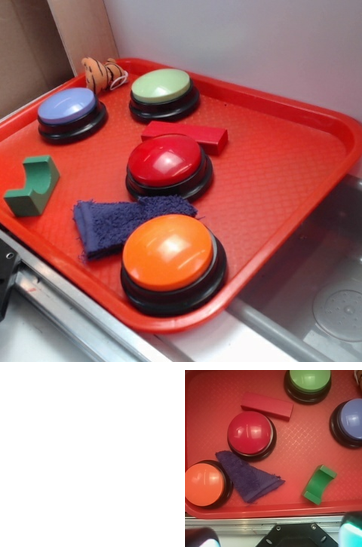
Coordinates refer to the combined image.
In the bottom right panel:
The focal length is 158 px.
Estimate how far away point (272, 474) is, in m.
0.276
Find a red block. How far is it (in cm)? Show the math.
Location: (266, 405)
Opposite edges: (241, 398), (291, 412)
Span in pixels = √((291 - 241)² + (412 - 398)²) = 52 px
Real span ≈ 9.1 cm
Depth = focal length × real span / span in pixels = 158 × 9.1 / 52 = 27.6 cm
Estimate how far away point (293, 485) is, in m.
0.282
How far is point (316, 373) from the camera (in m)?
0.254
